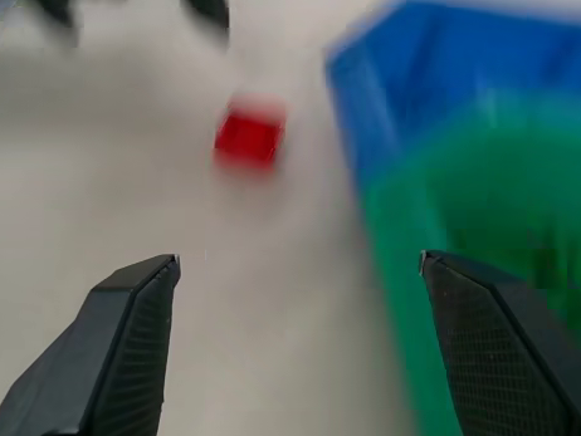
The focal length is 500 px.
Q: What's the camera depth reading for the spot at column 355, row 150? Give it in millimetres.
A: 255 mm
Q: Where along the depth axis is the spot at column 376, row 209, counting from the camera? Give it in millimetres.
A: 216 mm
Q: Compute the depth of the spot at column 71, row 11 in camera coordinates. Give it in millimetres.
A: 247 mm
